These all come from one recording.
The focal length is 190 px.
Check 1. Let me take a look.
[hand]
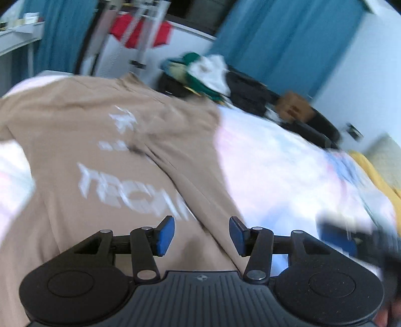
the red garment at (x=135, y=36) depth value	85.3 centimeters
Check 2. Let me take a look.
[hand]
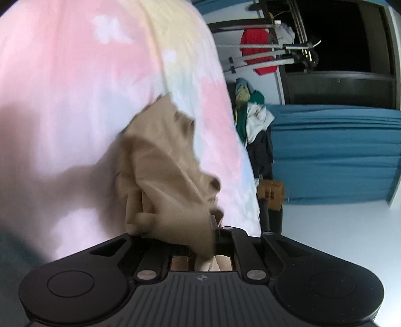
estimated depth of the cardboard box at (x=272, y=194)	181.5 centimeters
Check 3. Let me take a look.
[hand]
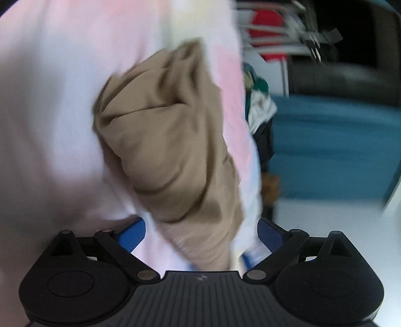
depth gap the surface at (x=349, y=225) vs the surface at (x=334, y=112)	36.0 centimeters
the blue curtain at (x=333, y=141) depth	140.2 centimeters
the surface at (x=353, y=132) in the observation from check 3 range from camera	127.2 centimeters
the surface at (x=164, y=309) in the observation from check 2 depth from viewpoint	4.6 centimeters
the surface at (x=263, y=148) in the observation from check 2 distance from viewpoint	146.1 centimeters
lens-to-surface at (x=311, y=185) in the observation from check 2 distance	184.7 centimeters
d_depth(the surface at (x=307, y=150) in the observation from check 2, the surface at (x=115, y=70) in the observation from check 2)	140.7 centimeters
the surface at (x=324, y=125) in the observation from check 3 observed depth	135.7 centimeters
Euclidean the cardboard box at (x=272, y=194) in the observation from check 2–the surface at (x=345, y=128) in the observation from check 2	102.7 centimeters
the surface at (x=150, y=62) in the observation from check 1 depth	134.4 centimeters
